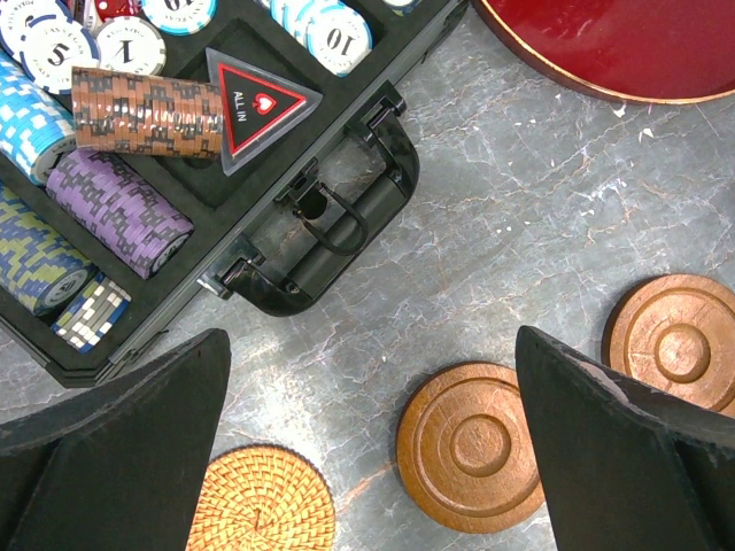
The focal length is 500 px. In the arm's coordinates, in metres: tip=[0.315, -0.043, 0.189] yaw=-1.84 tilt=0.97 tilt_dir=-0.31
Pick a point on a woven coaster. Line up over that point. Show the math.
Woven coaster: pixel (265, 510)
Spot straight below the gripper: (357, 329)
Offset right in the image ≈ -0.058 m
Offset up in the image ≈ -0.113 m
Image right, in the arm's axes = (cos(yaw), sin(yaw)) = (cos(-1.84), sin(-1.84)) = (-0.266, -0.964)
Image up, in the arm's axes = (-sin(yaw), cos(yaw)) = (0.964, -0.266)
Move = offset right × image right + offset up × image up = -0.058 × (-0.266, -0.964) + (-0.113) × (0.964, -0.266) = (-0.094, 0.086) m
Target = tip + move = (0.315, -0.043) + (-0.094, 0.086) = (0.221, 0.043) m
Distance to move = √((-0.094)² + 0.086²) = 0.127 m
Lined up before moving (within 0.02 m)? 0.127 ≥ 0.02, so no
